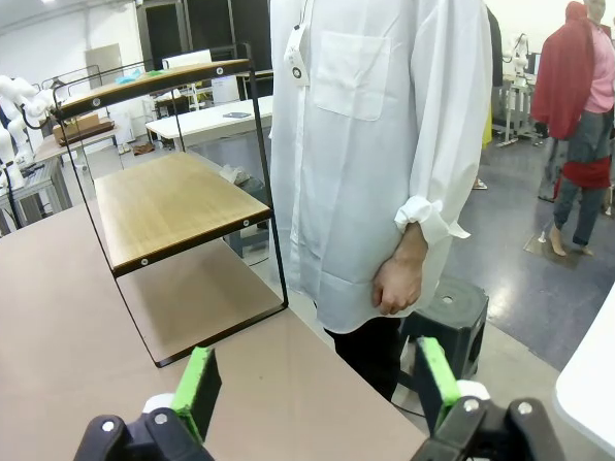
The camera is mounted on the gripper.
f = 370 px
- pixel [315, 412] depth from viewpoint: 37.7 cm
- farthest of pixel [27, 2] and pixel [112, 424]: pixel [27, 2]
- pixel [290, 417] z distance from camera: 37.3 cm
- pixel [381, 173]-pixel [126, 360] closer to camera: pixel [126, 360]
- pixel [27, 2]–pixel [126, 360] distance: 641.5 cm
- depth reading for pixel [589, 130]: 153.7 cm
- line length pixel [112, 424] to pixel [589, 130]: 222.6 cm
